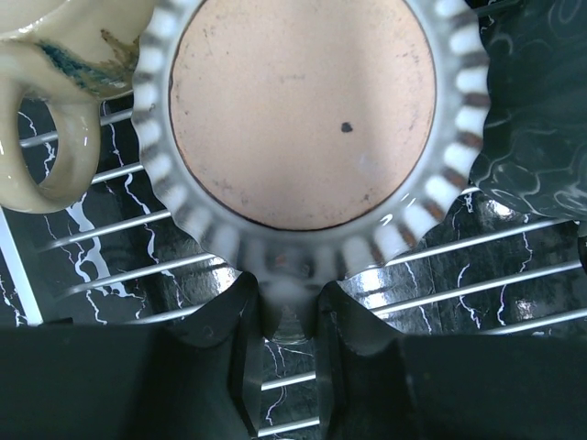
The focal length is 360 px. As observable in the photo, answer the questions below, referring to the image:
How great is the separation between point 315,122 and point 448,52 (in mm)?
32

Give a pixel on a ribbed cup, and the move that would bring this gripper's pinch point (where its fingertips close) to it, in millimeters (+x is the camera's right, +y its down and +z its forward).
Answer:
[304,111], offset (4, -44, -71)

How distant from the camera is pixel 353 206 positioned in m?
0.084

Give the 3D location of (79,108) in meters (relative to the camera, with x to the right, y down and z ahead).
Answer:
(-0.072, -0.038, 0.118)

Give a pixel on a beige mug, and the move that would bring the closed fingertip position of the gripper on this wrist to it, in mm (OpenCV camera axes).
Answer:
(55,92), offset (-68, -58, -46)

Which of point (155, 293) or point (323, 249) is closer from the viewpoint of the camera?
point (323, 249)

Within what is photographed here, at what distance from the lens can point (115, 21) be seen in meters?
0.090

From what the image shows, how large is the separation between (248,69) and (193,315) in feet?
0.191

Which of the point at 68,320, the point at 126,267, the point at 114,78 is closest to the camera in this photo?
the point at 114,78

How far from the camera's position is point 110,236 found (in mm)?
211

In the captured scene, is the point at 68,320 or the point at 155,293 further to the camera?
the point at 155,293

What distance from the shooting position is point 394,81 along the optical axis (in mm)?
77

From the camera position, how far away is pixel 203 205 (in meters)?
0.087

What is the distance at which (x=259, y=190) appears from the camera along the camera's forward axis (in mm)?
84

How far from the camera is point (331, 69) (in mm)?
76

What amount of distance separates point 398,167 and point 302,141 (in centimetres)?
2.3

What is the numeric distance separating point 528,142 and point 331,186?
0.071m

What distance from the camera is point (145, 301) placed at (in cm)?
21.6

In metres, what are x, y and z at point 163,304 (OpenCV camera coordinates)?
(-0.080, 0.049, 0.216)
